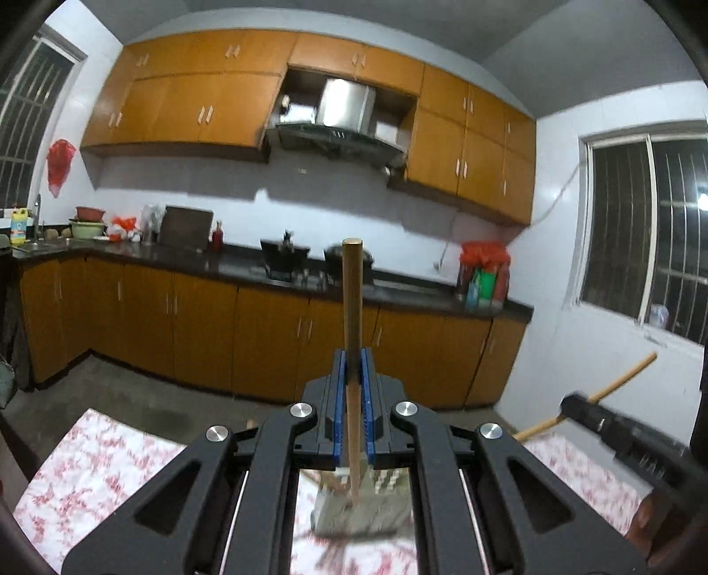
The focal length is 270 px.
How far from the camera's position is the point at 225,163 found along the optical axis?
166.3 cm

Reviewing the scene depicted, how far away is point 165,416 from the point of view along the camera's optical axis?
3.435 feet

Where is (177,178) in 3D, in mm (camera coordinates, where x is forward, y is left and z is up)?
(1607, 1305, 805)

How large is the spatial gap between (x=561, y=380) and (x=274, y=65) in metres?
2.700

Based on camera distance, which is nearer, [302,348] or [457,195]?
[302,348]

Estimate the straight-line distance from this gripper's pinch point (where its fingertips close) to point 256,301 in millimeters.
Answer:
1293

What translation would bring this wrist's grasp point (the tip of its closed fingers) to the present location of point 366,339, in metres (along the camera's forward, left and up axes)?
(1.342, -0.072, -0.247)

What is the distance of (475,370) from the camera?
166.5 centimetres

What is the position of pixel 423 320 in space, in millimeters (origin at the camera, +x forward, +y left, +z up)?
(1516, -400, -191)

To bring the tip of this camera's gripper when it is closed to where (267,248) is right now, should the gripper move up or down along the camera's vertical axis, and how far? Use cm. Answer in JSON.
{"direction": "up", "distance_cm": 25.7}

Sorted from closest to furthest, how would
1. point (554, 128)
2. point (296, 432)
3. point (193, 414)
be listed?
point (296, 432)
point (193, 414)
point (554, 128)

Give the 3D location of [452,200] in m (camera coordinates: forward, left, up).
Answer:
(1.786, -0.703, 0.616)

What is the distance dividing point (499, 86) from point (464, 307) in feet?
6.018

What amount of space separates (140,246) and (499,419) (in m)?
2.835

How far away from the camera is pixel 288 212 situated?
5.935ft

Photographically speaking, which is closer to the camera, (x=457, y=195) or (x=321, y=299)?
(x=321, y=299)

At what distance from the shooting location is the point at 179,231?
1621mm

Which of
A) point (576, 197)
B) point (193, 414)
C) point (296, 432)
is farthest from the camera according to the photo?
point (576, 197)

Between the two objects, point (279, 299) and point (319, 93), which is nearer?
point (279, 299)

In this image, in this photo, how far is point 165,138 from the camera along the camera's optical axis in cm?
122.1

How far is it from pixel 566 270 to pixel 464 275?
0.811 metres

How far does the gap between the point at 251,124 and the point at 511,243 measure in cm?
212.3

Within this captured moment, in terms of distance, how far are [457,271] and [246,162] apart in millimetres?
1830

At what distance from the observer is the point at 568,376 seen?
1.233 meters

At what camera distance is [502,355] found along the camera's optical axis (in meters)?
1.687

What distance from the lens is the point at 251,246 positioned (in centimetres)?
179.7

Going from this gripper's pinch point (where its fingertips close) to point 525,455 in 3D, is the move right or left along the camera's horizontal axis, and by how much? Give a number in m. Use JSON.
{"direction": "right", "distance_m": 0.046}
